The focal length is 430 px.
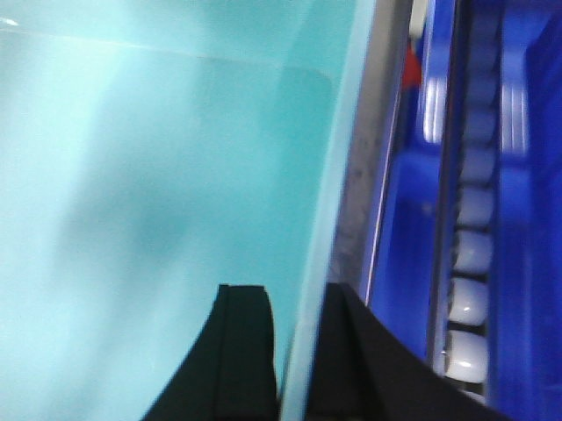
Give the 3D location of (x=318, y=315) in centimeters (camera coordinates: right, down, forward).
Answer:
(0.8, 2.6, 9.5)

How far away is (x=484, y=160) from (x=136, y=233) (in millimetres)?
282

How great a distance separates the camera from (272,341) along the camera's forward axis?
3.64 inches

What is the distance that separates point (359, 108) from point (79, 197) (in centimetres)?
19.7

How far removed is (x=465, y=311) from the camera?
299 mm

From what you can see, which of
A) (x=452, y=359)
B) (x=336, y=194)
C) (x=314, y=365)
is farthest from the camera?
(x=452, y=359)

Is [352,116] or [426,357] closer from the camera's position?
[352,116]

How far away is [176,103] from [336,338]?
5.91 inches

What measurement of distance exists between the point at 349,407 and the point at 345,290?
0.106 ft

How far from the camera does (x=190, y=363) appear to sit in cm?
8.1

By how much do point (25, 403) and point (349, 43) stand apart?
18.9 centimetres

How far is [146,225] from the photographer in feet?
0.670

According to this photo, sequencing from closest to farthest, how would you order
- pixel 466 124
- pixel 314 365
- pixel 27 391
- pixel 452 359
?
1. pixel 314 365
2. pixel 27 391
3. pixel 452 359
4. pixel 466 124

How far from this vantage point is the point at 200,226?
0.203 metres

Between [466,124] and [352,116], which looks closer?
[352,116]

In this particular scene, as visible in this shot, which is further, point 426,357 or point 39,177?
point 426,357

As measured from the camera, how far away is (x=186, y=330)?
19.3 cm

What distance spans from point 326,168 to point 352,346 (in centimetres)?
4.5

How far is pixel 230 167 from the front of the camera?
205 mm

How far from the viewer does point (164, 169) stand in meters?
0.205

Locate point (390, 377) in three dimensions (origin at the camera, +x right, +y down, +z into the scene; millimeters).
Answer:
(19, 31, 74)

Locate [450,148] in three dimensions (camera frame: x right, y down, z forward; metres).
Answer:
(0.140, -0.039, 0.358)

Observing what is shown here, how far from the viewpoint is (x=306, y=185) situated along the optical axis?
20.0 centimetres
